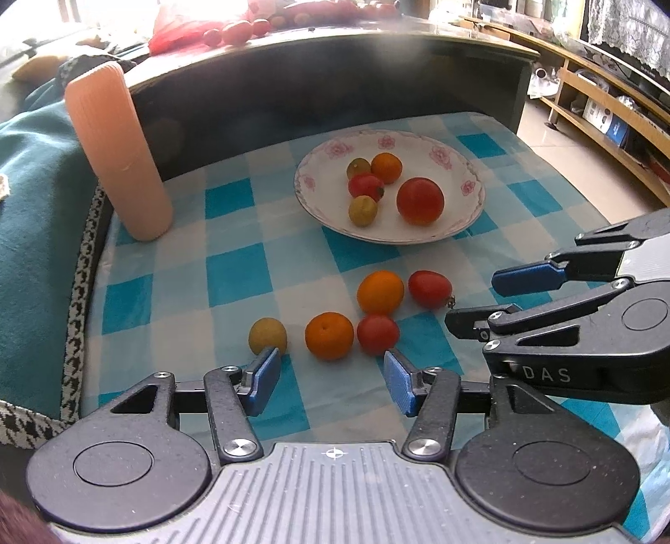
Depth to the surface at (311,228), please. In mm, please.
288 millimetres
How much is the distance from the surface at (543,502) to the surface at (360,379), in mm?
170 millimetres
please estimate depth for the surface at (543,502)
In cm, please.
3.7 centimetres
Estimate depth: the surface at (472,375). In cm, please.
19.9 centimetres
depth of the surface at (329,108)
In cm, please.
35.1 centimetres
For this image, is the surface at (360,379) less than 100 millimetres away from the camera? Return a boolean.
false
